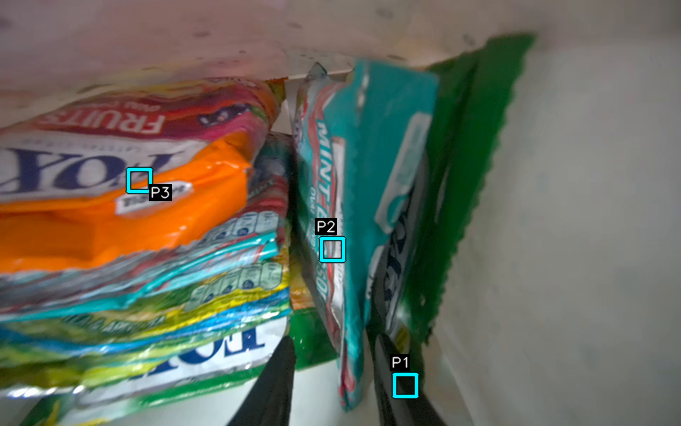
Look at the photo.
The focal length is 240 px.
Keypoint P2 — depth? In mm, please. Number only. 84
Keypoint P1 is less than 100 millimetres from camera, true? Yes
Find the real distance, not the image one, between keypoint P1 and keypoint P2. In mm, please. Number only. 43
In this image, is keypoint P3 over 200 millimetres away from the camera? No
